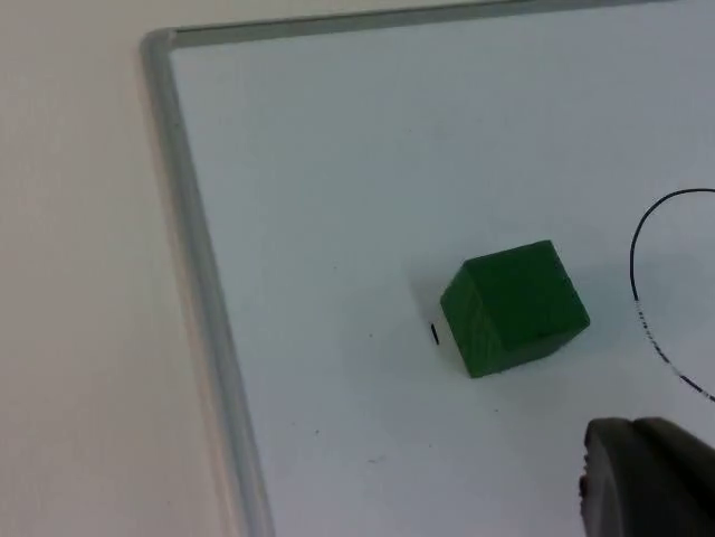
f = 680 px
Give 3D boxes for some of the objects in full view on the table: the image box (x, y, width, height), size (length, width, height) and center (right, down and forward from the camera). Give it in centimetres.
1. green cube: [440, 241, 150, 137]; [5.0, 4.8, 5.8]; [7.7, 2.6, 35.4] cm

